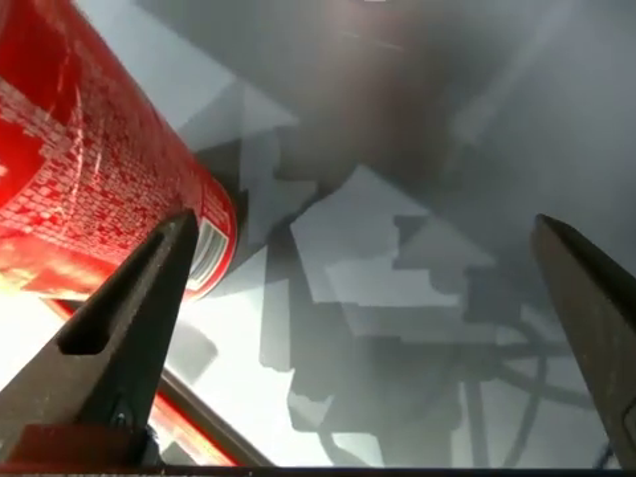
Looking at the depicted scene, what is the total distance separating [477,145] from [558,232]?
0.117 metres

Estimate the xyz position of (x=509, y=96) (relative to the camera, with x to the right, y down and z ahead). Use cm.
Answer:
(9.8, -7.3, 21.7)

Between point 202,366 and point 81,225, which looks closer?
point 81,225

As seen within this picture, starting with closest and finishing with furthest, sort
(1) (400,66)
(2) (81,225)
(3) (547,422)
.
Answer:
(2) (81,225) < (3) (547,422) < (1) (400,66)

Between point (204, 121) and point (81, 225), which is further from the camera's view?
point (204, 121)

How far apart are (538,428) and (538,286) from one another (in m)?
0.060

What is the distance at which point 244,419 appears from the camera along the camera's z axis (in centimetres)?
18.4

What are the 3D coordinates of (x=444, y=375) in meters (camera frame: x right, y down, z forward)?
(0.055, 0.059, 0.184)

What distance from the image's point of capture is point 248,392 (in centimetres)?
18.7

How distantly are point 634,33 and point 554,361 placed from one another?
18.0 centimetres

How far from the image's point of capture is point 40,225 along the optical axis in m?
0.097

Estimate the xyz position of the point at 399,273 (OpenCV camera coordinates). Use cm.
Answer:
(3.8, 1.6, 19.6)

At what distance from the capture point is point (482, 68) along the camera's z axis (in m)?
0.222

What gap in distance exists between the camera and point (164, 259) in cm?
10.1

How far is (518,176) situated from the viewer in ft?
0.674

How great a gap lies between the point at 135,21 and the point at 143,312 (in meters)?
0.228

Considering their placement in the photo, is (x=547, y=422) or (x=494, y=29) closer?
(x=547, y=422)

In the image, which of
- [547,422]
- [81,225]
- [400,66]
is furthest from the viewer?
[400,66]

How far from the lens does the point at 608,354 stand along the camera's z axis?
0.085 meters

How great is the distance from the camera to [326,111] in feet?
0.725

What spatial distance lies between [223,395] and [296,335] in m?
0.040

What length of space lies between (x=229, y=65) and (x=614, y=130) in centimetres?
20.1

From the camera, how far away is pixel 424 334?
0.189 meters
